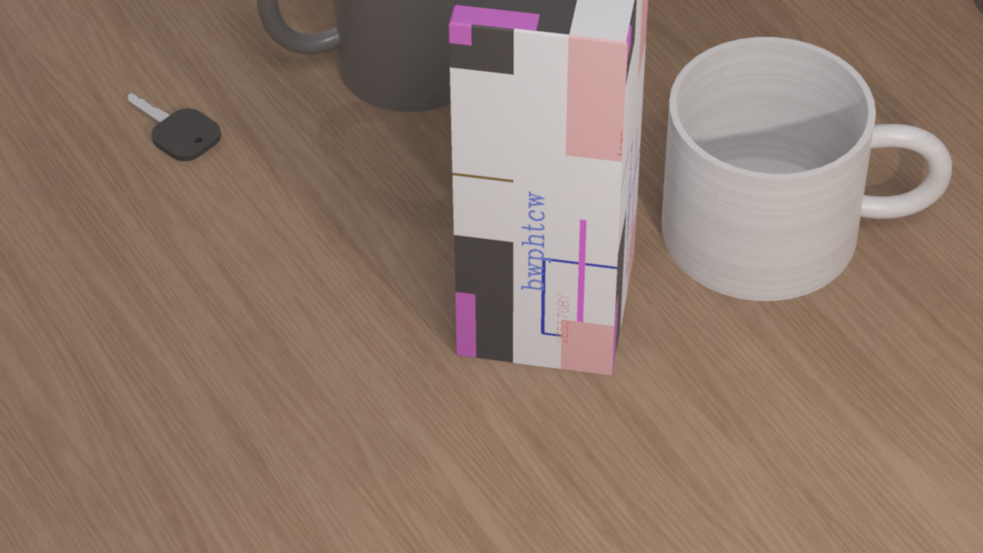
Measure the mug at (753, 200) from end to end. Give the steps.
Real span ≈ 11.5 cm
Edges: (691, 276), (859, 75)
Apparent span = √((859 − 691)² + (276 − 75)²) = 262 px
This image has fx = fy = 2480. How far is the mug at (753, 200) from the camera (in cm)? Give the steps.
Depth = focal length × real span / apparent span = 2480 × 11.5 / 262 = 108.9 cm
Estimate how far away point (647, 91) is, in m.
1.18
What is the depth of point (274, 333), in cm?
108.2
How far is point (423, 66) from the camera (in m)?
1.15
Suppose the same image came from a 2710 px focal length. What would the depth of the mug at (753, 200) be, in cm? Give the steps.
Depth = focal length × real span / apparent span = 2710 × 11.5 / 262 = 119.0 cm
